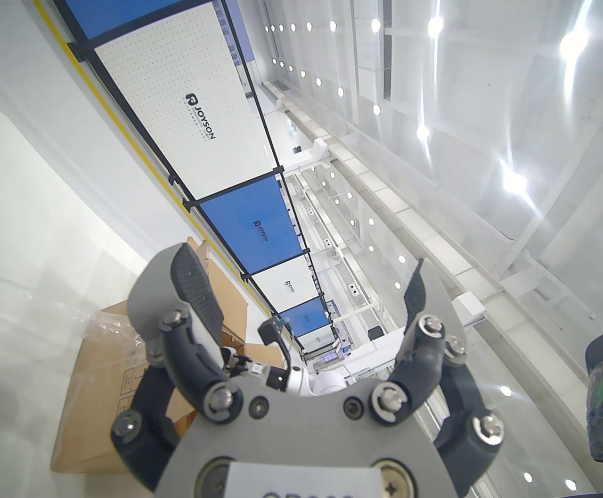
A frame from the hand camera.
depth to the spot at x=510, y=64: 419.6 centimetres
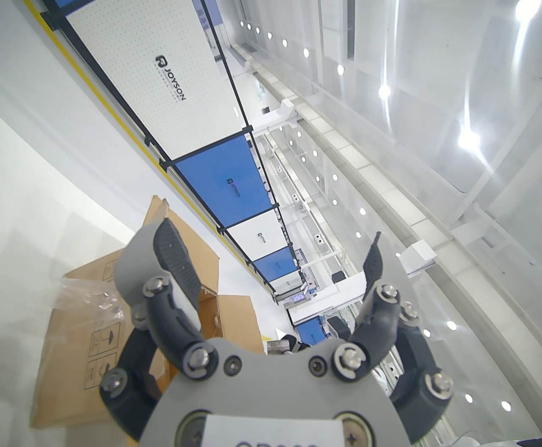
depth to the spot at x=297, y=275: 567.8 centimetres
